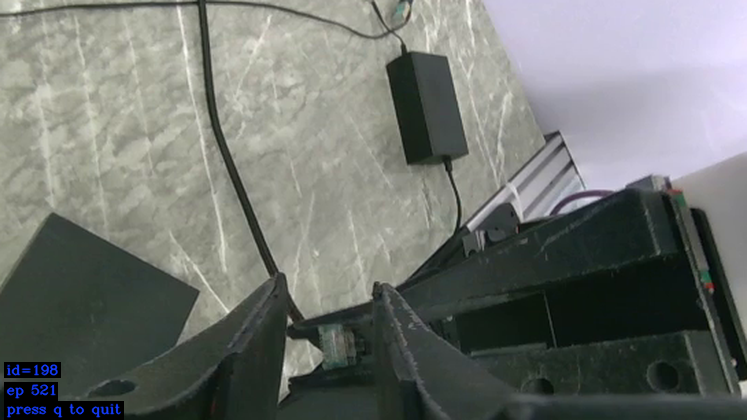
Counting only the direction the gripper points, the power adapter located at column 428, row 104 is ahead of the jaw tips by 33.6 centimetres.
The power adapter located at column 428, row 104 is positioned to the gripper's right.
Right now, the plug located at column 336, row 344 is 2.7 centimetres from the gripper tips.
